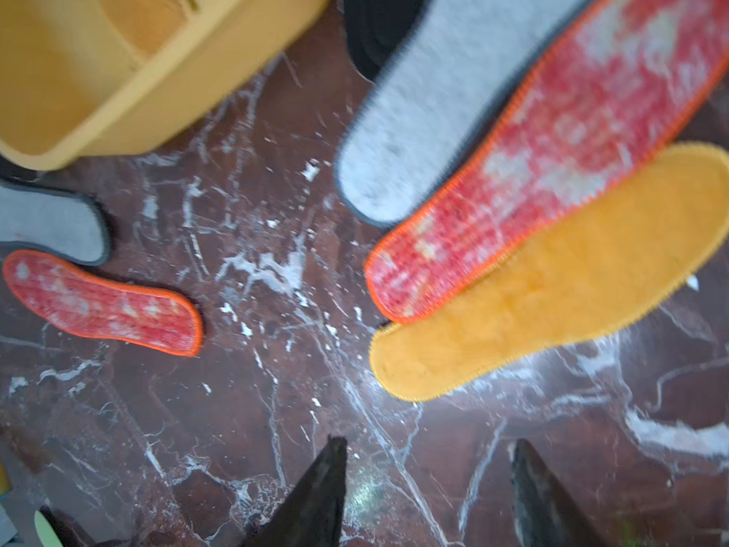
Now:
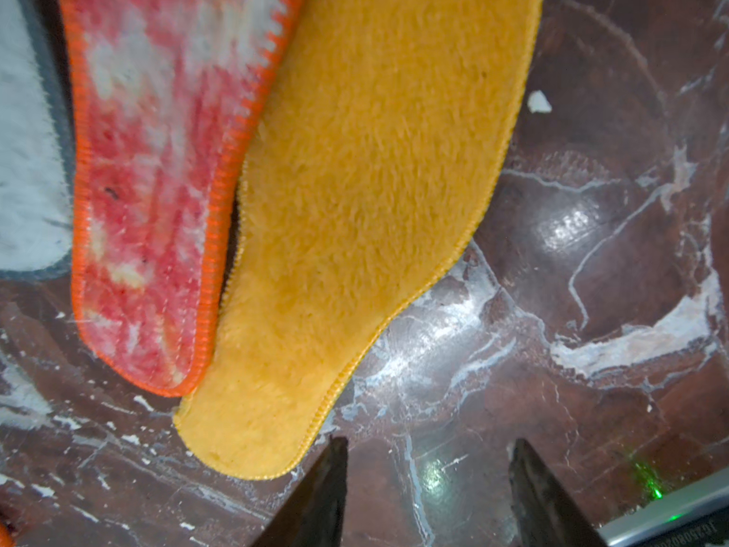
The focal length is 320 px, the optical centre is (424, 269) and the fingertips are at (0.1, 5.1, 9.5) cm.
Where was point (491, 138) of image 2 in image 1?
[661, 287]
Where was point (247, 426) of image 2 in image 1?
[421, 360]
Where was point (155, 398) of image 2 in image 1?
[373, 315]
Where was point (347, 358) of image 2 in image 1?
[512, 354]
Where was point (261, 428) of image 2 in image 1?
[428, 366]
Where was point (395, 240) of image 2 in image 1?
[581, 309]
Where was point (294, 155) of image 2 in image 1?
[557, 245]
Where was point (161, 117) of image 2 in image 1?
[507, 195]
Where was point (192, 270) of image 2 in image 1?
[465, 266]
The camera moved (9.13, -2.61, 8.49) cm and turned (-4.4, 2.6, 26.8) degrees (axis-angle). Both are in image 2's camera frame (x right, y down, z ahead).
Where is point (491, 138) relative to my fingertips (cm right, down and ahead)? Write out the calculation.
In image 1: (661, 287)
Lens distortion: small
Corrected for the turn = (661, 287) rotated by (4.4, -2.6, -26.8) degrees = (620, 160)
Shift in x = 620 - 491 = 129 px
Pixels from centre = 620 - 424 = 196 px
Depth = (focal length × move right - pixels from centre × move ahead) / shift = (320 × 9.13 - 196 × 8.49) / 129 = (2921.6 - 1664.04) / 129 = 1257.56 / 129 = 9.7 cm
Right of the camera ≈ 2.0 cm
Down from the camera ≈ -3.7 cm
Offset = (right, down, depth) - fingertips = (2.0, -3.7, 9.7) - (0.1, 5.1, 9.5) = (1.9, -8.8, 0.2) cm
If I closed now, would that point be between the fingertips? no
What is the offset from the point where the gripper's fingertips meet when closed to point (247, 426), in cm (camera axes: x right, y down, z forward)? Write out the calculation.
In image 1: (421, 360)
Lens distortion: small
Corrected for the turn = (421, 360) rotated by (4.4, -2.6, -26.8) degrees = (442, 330)
Shift in x = 442 - 247 = 195 px
Pixels from centre = 442 - 424 = 18 px
Depth = (focal length × move right - pixels from centre × move ahead) / shift = (320 × 9.13 - 18 × 8.49) / 195 = (2921.6 - 152.82) / 195 = 2768.78 / 195 = 14.2 cm
Right of the camera ≈ -7.9 cm
Down from the camera ≈ 6.5 cm
Offset = (right, down, depth) - fingertips = (-7.9, 6.5, 14.2) - (0.1, 5.1, 9.5) = (-8.0, 1.4, 4.7) cm
If I closed now, would that point be between the fingertips? no
